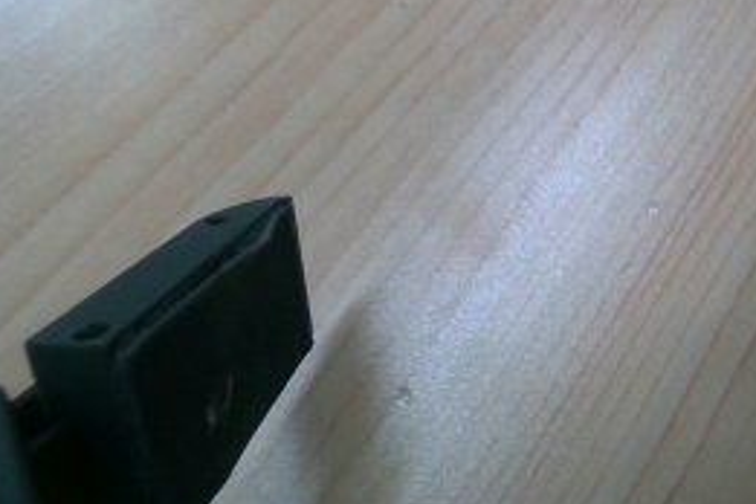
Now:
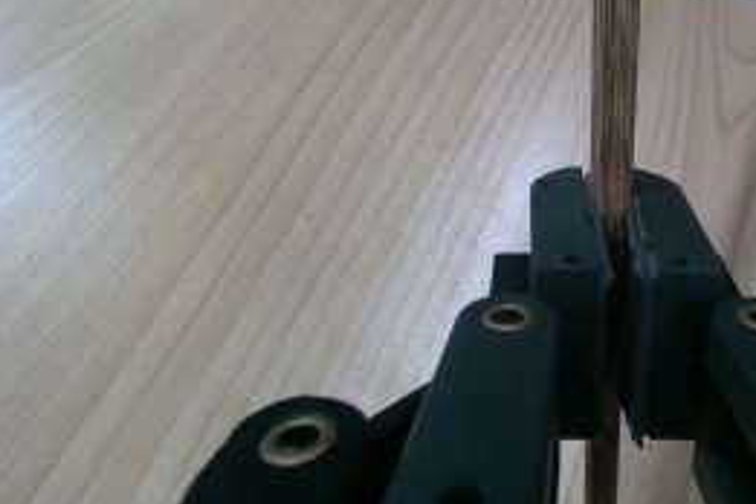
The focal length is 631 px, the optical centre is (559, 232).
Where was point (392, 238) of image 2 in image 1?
[503, 55]
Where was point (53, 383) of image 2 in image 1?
[57, 125]
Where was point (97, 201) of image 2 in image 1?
out of view
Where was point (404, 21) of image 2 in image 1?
out of view
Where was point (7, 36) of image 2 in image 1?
out of view
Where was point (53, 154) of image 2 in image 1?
out of view
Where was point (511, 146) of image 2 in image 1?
out of view
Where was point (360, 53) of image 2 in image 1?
out of view
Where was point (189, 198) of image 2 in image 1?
out of view
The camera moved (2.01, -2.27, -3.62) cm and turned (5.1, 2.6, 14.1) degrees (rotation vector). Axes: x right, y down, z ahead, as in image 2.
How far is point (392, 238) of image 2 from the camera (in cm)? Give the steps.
Same point in image 1: (503, 55)
Lens distortion: small
With the camera's turn undone = (503, 55) rotated by (-5.1, -2.6, -14.1) degrees = (441, 135)
Parallax in y = 135 - 238 = -103 px
Pixels from centre = 135 - 232 = -97 px
Depth = (focal length * move down - pixels from centre * move ahead) / parallax = (631 * (-2.27) - (-97) * (-3.62)) / (-103) = (-1432.37 - 351.14) / (-103) = -1783.51 / (-103) = 17.3 cm
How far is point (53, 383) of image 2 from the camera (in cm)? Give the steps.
Same point in image 1: (57, 125)
Lens distortion: small
With the camera's turn undone = (57, 125) rotated by (-5.1, -2.6, -14.1) degrees = (5, 312)
Parallax in y = 312 - 383 = -71 px
Pixels from centre = 312 - 232 = 80 px
Depth = (focal length * move down - pixels from centre * move ahead) / parallax = (631 * (-2.27) - 80 * (-3.62)) / (-71) = (-1432.37 - (-289.6)) / (-71) = -1142.77 / (-71) = 16.1 cm
